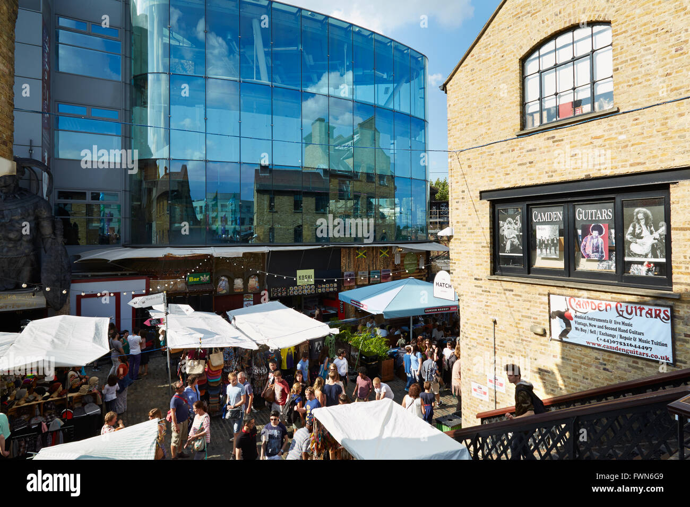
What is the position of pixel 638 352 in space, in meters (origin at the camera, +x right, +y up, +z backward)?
(4.65, -1.58, -6.06)

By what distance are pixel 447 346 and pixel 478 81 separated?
25.2ft

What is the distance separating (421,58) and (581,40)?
22324 mm

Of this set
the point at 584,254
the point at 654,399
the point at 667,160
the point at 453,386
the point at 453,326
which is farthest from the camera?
the point at 453,326

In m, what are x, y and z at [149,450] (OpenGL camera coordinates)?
(-2.37, -2.39, -4.64)

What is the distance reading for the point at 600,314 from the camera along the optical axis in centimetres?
652

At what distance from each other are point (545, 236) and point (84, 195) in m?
20.7

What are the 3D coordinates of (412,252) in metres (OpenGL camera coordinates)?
(4.34, 0.09, -24.72)

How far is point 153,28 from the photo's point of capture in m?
18.7

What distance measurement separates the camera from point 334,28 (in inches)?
880

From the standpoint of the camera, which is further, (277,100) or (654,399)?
(277,100)

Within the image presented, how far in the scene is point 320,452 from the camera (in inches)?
235

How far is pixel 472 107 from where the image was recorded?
860 cm

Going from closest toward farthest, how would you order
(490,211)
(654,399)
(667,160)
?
1. (654,399)
2. (667,160)
3. (490,211)

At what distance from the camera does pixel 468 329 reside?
8727mm

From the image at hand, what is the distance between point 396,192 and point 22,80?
19.5 m

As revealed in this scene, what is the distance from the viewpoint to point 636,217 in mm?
6234

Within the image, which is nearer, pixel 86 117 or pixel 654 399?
pixel 654 399

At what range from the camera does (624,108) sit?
619 cm

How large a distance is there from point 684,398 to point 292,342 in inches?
318

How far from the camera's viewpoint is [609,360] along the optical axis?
21.1 feet

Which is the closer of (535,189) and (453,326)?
(535,189)
